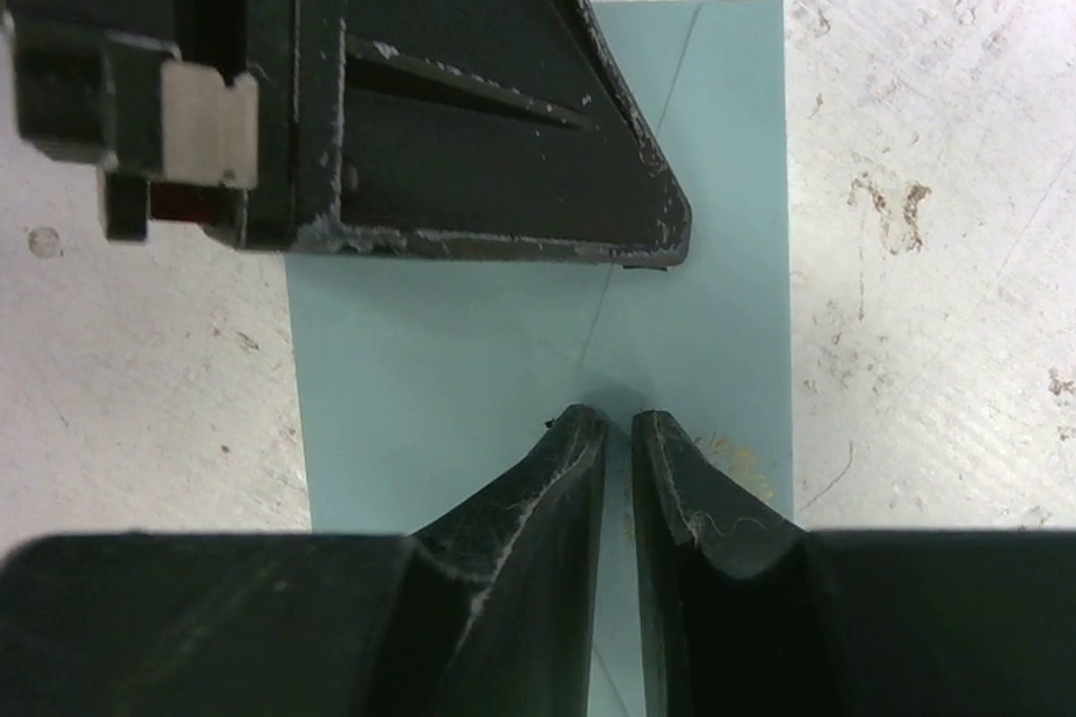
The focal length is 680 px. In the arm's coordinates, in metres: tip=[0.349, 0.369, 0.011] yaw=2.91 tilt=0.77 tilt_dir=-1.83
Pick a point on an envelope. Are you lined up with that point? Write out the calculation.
Envelope: pixel (450, 350)
Going straight down, the gripper lands at: (617, 421)
Gap right in the picture ≈ -0.038 m
Gap up in the picture ≈ 0.016 m
Picture right, in the arm's axes = (cos(yaw), sin(yaw)) = (cos(2.91), sin(2.91)) = (-0.973, 0.230)
Picture up, in the arm's axes = (-sin(yaw), cos(yaw)) = (-0.230, -0.973)
Move = gap right · picture right + gap up · picture up = -0.038 · (-0.973, 0.230) + 0.016 · (-0.230, -0.973) = (0.033, -0.024) m
Target = tip + move = (0.349, 0.369) + (0.033, -0.024) = (0.382, 0.345) m
Distance to move = √(0.033² + (-0.024)²) = 0.041 m
Lined up (within 0.02 m)? 0.041 ≥ 0.02, so no
